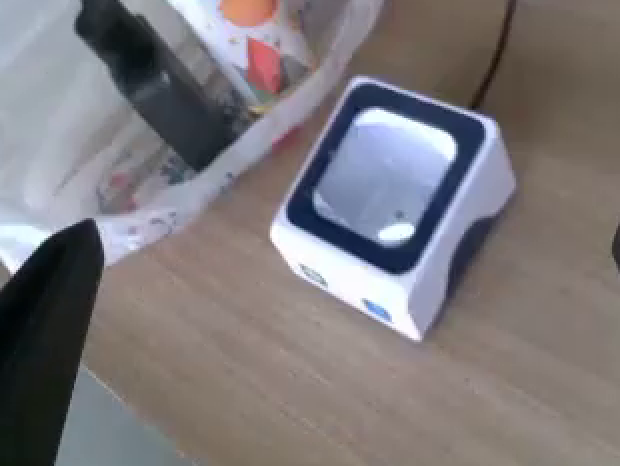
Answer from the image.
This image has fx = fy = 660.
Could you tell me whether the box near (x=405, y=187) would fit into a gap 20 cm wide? yes
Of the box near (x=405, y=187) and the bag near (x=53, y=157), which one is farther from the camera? bag
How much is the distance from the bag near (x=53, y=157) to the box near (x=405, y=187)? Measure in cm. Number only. 27.9
